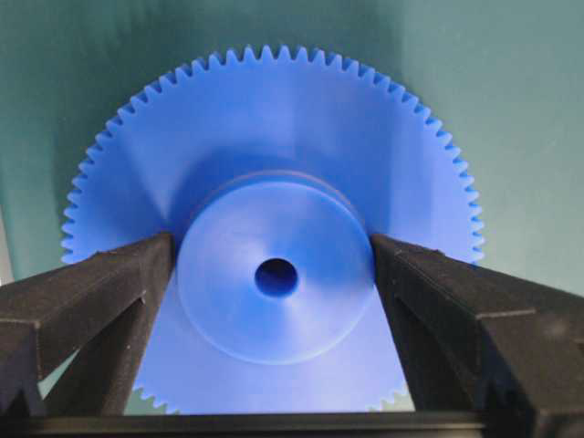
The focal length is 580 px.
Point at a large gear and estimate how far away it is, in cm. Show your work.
Position in the image: (275, 265)
Opposite edges: (64, 232), (480, 226)
Apparent size = √((480 − 64)² + (232 − 226)²) = 416 px
Real size ≈ 12.1 cm
Distance = focal length × real size / apparent size = 580 × 12.1 / 416 = 16.9 cm
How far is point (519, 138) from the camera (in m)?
0.18
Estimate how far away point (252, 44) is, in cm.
16.6
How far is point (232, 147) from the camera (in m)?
0.16
